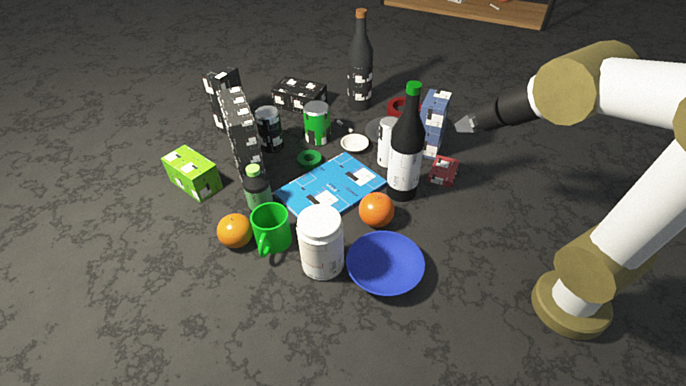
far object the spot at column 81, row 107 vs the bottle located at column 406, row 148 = The spot at column 81, row 107.
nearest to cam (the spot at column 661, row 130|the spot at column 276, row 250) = The spot at column 276, row 250.
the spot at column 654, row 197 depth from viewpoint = 0.506 m.
